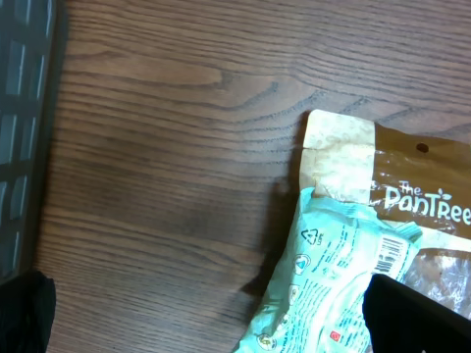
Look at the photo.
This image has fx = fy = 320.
Prompt: Would pushing the PanTree pouch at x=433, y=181 to the left, as seen from the camera, move it toward the teal packet at x=343, y=246?
Response: yes

Prompt: With y measured upward from the image's bottom edge, which of the teal packet at x=343, y=246 or the PanTree pouch comes first when sorting by y ascending?
Response: the teal packet

Prompt: Turn the picture a quarter turn clockwise: would the teal packet at x=343, y=246 be above or below the PanTree pouch?
Response: above

